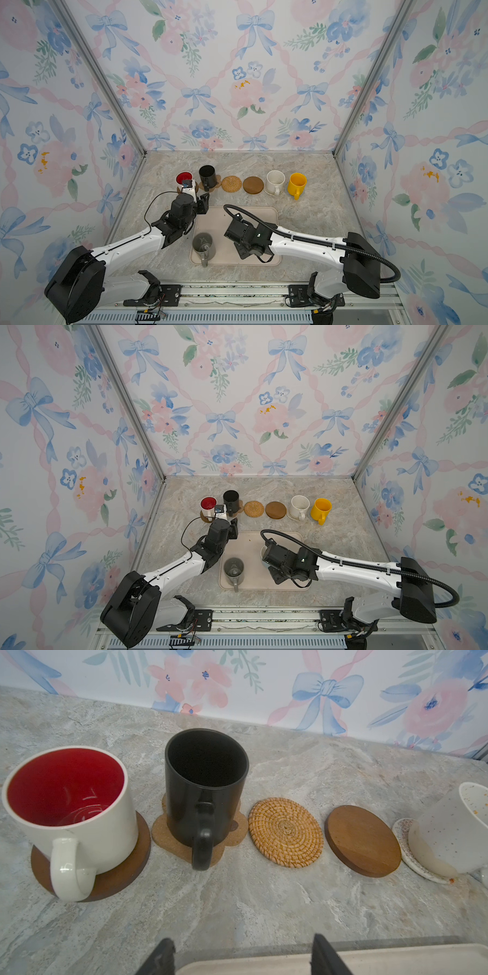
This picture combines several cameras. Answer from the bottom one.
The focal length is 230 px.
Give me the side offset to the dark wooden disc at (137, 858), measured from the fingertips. Best guess: 0.104 m to the left.
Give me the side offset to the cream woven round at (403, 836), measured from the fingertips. Best guess: 0.256 m to the right.
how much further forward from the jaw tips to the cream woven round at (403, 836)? About 0.243 m, forward only.
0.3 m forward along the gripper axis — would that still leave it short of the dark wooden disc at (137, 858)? No
